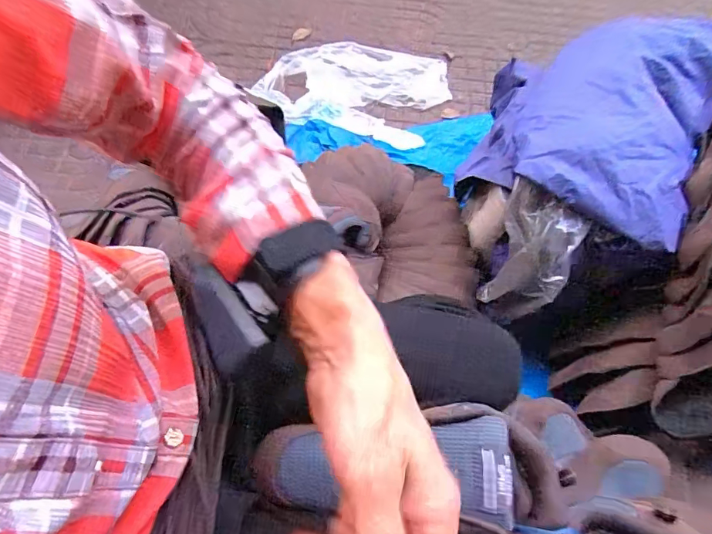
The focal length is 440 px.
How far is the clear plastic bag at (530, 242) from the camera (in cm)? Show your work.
Opposite edges: (555, 198), (500, 323)
Physical span ≈ 20.3 cm
Span in the image = √((555 − 500)² + (323 − 198)²) = 137 px
Distance from the camera = focal length × physical span ÷ span in the image = 440 × 20.3 ÷ 137 = 65.2 cm
